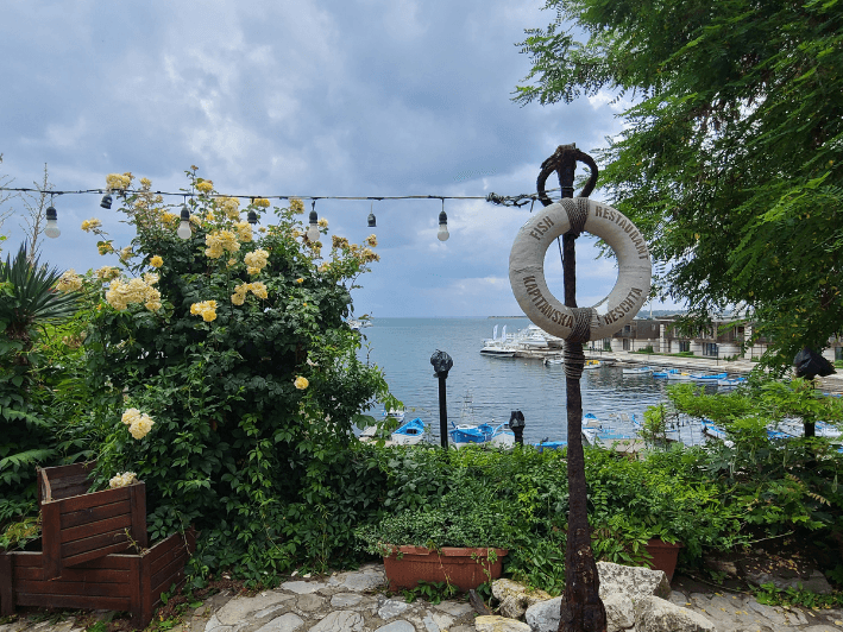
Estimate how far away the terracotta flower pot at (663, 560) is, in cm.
234.2
